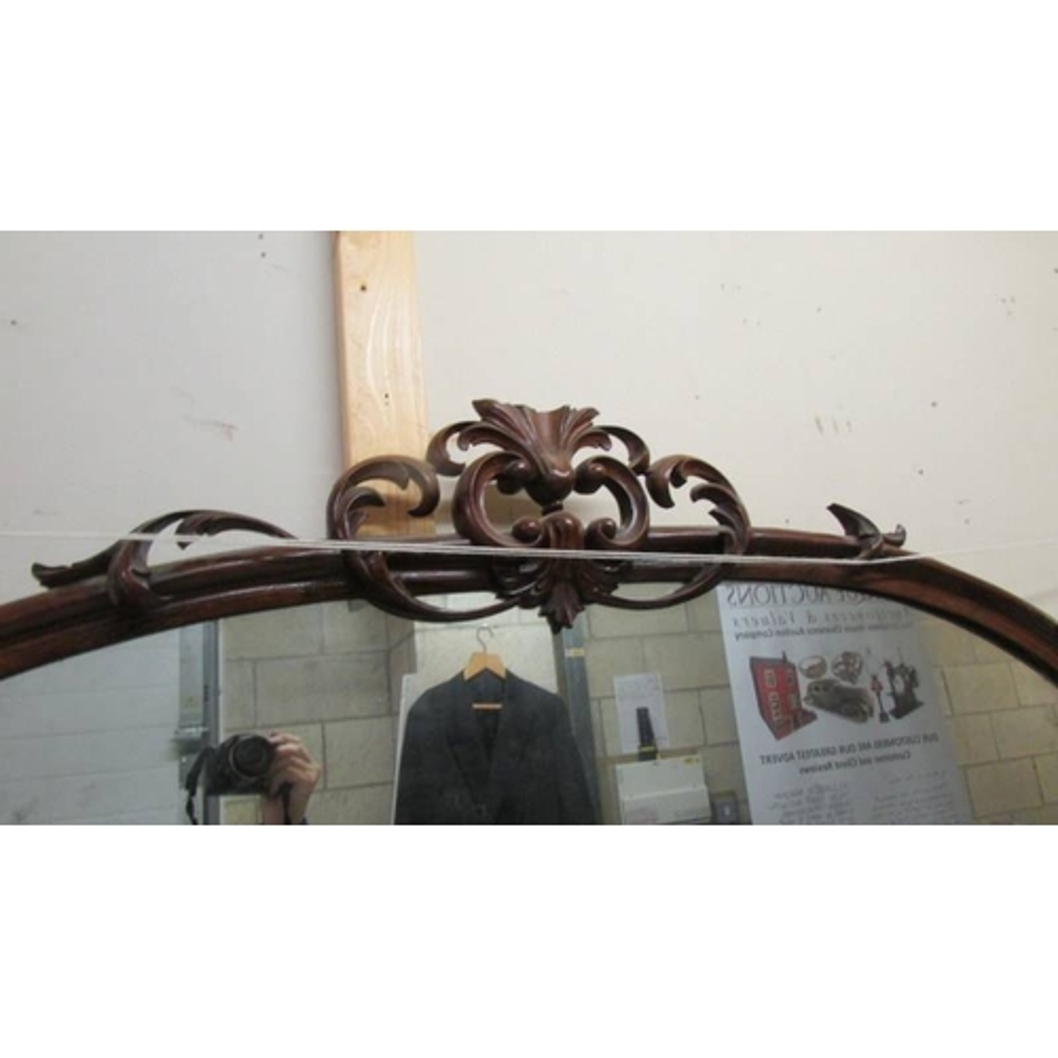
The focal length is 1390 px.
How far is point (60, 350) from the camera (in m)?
1.396
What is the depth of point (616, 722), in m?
1.401
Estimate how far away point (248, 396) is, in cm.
144.2
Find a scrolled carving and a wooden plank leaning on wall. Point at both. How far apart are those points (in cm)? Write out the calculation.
Scrolled carving: at (511, 553), depth ≈ 136.5 cm
Wooden plank leaning on wall: at (381, 360), depth ≈ 146.0 cm
Gap across the image ≈ 24.3 cm
Depth gap = 146.0 − 136.5 = 9.5 cm
Total distance = √(gap across the image² + depth gap²) = √(24.3² + 9.5²) = 26.1 cm
